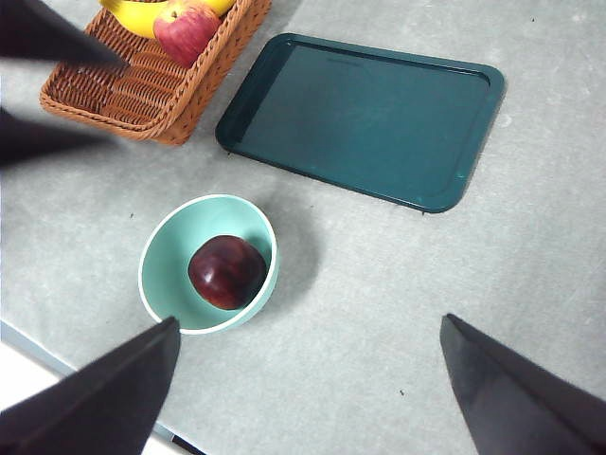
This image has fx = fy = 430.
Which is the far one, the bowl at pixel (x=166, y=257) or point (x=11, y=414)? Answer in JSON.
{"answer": "bowl at pixel (x=166, y=257)"}

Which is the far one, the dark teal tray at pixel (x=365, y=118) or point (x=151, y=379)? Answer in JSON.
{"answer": "dark teal tray at pixel (x=365, y=118)"}

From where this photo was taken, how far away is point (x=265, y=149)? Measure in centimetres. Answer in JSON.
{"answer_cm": 44.4}

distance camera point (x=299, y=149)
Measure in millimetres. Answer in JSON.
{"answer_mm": 435}

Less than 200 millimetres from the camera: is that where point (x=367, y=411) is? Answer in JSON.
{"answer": false}

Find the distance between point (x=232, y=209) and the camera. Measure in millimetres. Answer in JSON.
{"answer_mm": 384}

